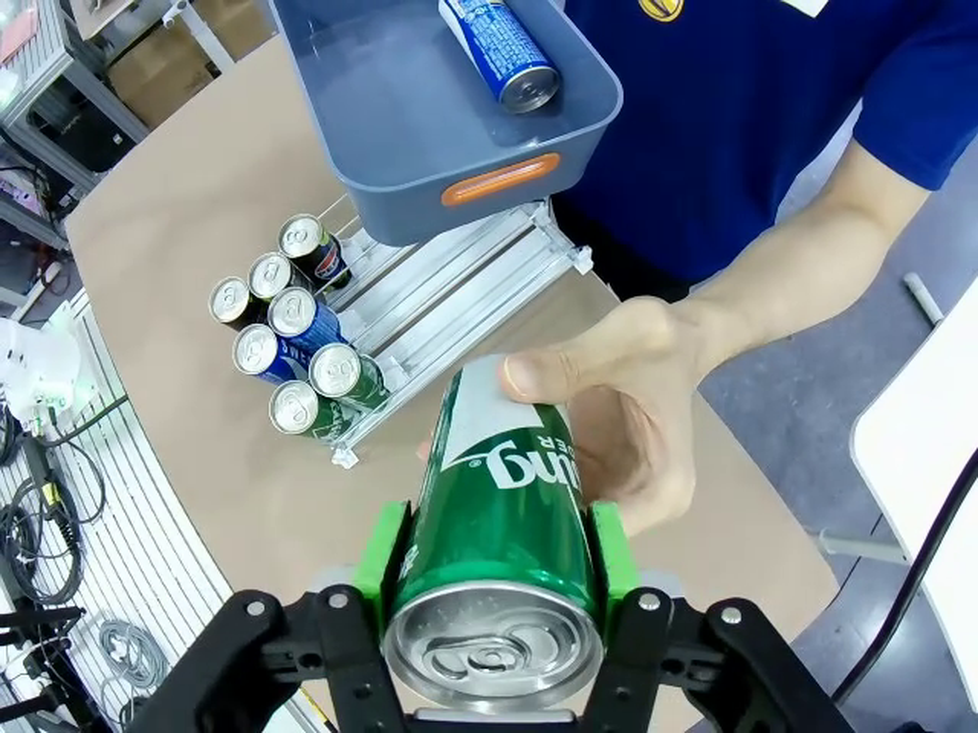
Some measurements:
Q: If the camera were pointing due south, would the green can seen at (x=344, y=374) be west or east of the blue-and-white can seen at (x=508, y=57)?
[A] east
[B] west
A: [A]
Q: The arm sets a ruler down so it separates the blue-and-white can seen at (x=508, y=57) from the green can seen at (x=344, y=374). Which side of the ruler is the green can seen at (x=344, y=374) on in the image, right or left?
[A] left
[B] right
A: [A]
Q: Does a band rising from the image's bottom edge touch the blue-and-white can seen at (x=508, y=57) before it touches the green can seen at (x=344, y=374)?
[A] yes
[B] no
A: [B]
